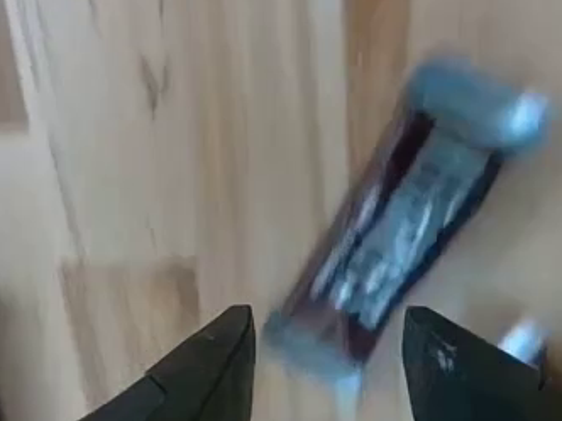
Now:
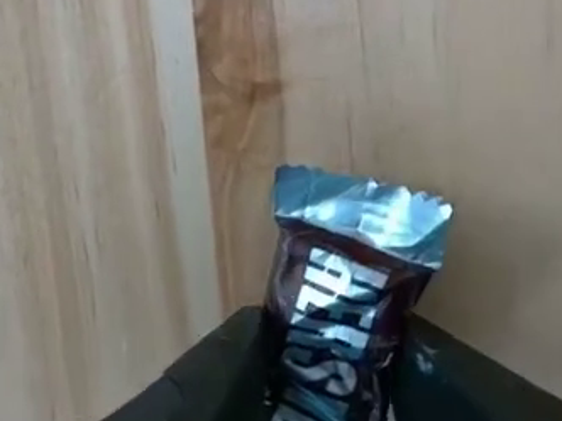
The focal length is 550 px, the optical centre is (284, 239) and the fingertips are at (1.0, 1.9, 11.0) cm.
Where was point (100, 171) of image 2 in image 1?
[258, 48]
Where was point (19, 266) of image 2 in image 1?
[191, 119]
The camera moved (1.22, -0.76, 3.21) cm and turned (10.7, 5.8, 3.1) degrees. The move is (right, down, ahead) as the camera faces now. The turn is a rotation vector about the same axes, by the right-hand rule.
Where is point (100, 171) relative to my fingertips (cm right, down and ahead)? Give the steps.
Same point in image 1: (258, 48)
Lens distortion: small
With the camera's turn undone = (258, 48) rotated by (-10.7, -5.8, -3.1) degrees = (197, 159)
Disparity in x = 197 - 100 = 97 px
Pixels from centre = 197 - 284 = -87 px
Depth = (focal length * move right - pixels from centre * move ahead) / disparity = (550 * 1.22 - (-87) * 3.21) / 97 = (671 - (-279.27)) / 97 = 950.27 / 97 = 9.8 cm
Right of the camera = (x - centre x) * depth / focal length = (100 - 284) * 9.8 / 550 = -3.3 cm
Down from the camera = (y - centre y) * depth / focal length = (171 - 239) * 9.8 / 550 = -1.2 cm
From the fingertips = (right, down, depth) - fingertips = (-3.3, -1.2, 9.8) - (1.0, 1.9, 11.0) = (-4.3, -3.1, -1.2) cm
Between the fingers? no
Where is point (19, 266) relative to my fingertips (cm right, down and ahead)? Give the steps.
Same point in image 1: (191, 119)
Lens distortion: small
With the camera's turn undone = (191, 119) rotated by (-10.7, -5.8, -3.1) degrees = (132, 229)
Disparity in x = 132 - 19 = 113 px
Pixels from centre = 132 - 284 = -152 px
Depth = (focal length * move right - pixels from centre * move ahead) / disparity = (550 * 1.22 - (-152) * 3.21) / 113 = (671 - (-487.92)) / 113 = 1158.92 / 113 = 10.3 cm
Right of the camera = (x - centre x) * depth / focal length = (19 - 284) * 10.3 / 550 = -5.0 cm
Down from the camera = (y - centre y) * depth / focal length = (266 - 239) * 10.3 / 550 = 0.5 cm
From the fingertips = (right, down, depth) - fingertips = (-5.0, 0.5, 10.3) - (1.0, 1.9, 11.0) = (-6.0, -1.4, -0.7) cm
Between the fingers? no
